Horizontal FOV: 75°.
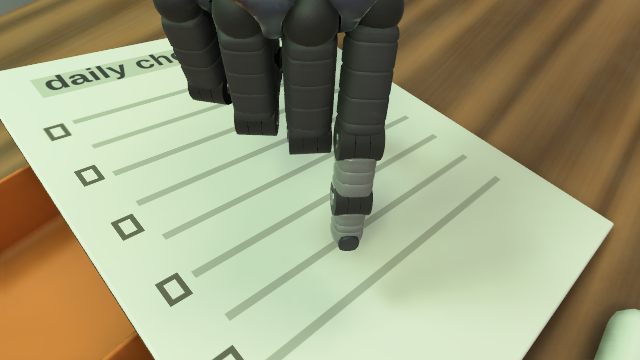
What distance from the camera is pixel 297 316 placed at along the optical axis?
0.18 meters

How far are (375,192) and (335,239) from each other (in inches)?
3.40

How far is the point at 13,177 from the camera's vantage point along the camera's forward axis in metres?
0.23

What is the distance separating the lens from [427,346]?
0.18 meters

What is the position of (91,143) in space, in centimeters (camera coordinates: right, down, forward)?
(-13.0, -2.1, 23.8)

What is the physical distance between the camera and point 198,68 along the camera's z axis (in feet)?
0.46

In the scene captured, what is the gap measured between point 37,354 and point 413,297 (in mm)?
198

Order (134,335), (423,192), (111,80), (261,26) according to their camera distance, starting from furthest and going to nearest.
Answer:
1. (111,80)
2. (423,192)
3. (134,335)
4. (261,26)

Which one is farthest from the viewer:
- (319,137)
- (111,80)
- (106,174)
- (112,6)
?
(112,6)

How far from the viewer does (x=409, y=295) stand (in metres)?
0.20

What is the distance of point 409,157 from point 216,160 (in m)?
0.13

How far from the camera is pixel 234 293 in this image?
0.19 meters

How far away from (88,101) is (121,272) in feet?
0.44

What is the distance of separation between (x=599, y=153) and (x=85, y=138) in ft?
1.14

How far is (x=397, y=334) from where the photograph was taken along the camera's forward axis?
18.5 centimetres

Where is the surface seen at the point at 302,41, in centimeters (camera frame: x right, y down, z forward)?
(-0.5, -4.0, 12.0)

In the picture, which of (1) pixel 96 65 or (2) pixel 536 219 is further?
(1) pixel 96 65

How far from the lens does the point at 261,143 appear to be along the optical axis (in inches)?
10.39

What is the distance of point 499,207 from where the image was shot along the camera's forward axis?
10.20 inches

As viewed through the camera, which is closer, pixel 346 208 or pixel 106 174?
pixel 346 208

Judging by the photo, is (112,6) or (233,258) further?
(112,6)

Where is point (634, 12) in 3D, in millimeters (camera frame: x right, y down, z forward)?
(320, -170, 424)

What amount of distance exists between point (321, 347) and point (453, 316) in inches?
2.61
